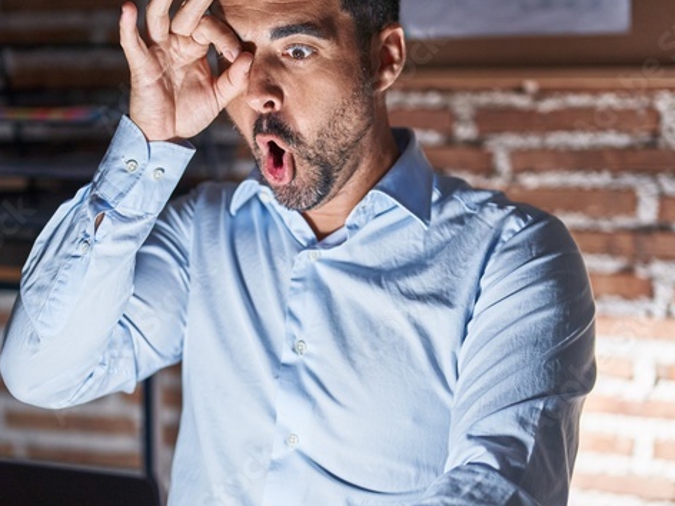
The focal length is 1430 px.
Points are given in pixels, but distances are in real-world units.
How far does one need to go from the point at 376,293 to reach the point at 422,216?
0.12 m

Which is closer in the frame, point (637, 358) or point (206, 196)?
point (206, 196)

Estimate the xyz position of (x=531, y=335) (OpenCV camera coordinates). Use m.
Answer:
(0.22, 0.09, 1.63)

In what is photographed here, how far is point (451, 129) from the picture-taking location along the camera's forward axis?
2.56 metres

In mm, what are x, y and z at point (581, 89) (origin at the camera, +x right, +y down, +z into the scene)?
(410, -274, 2451)

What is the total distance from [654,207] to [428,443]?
848 millimetres

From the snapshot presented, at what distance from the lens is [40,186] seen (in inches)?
110

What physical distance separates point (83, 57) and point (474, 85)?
0.87m

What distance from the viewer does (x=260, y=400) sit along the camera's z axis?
1813mm

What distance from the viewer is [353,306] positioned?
1.81 meters

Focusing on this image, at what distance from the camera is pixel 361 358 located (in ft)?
5.83

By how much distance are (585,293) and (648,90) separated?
77 cm

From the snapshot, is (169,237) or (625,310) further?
(625,310)

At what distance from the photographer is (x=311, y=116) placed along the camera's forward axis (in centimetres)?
182

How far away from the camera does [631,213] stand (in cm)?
243

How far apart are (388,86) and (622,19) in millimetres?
636

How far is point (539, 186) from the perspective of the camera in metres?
2.49

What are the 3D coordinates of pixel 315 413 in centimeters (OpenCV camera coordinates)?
(-3, 20, 177)

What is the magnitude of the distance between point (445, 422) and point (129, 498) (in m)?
0.83

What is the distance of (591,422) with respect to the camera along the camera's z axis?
96.6 inches

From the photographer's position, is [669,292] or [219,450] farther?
[669,292]
